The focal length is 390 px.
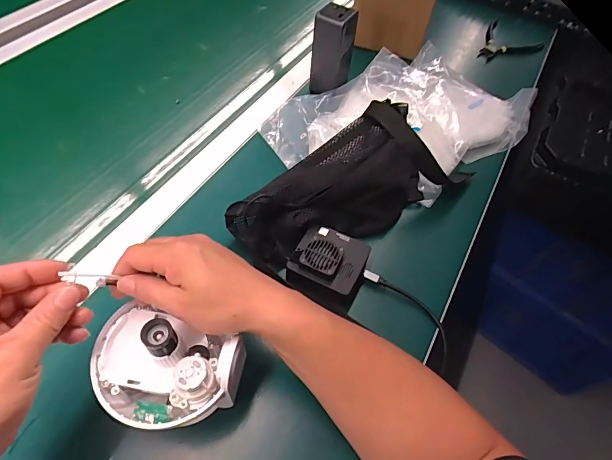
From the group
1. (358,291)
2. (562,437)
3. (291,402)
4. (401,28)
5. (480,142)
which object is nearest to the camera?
(291,402)

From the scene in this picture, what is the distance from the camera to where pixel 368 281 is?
45.6 centimetres

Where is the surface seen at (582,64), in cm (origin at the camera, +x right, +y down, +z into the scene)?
(49.4, -29.7, 70.2)

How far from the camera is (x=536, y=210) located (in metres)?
0.76

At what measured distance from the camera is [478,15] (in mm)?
810

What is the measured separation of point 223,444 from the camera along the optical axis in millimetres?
362

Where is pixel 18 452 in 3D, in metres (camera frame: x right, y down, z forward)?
(-0.253, 0.196, 0.345)

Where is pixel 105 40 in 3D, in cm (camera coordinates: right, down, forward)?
(-36.3, -34.4, 71.2)

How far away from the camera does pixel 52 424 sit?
35.9cm

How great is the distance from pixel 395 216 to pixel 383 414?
0.866 feet

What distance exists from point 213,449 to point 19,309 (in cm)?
20.2

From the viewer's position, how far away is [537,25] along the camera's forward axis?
76.2cm

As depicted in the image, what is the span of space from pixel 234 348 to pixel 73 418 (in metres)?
0.18

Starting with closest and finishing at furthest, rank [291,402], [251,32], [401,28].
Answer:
[291,402], [401,28], [251,32]

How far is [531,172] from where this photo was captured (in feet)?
2.14

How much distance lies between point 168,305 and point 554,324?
969 millimetres

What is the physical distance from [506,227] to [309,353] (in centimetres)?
71.2

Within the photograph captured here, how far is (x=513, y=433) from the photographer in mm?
1347

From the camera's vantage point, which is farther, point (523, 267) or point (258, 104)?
point (523, 267)

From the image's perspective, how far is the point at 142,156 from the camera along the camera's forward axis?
0.56 metres

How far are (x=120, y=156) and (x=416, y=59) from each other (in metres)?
0.50

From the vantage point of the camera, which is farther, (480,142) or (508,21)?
(508,21)

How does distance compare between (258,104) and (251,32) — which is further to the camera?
(251,32)
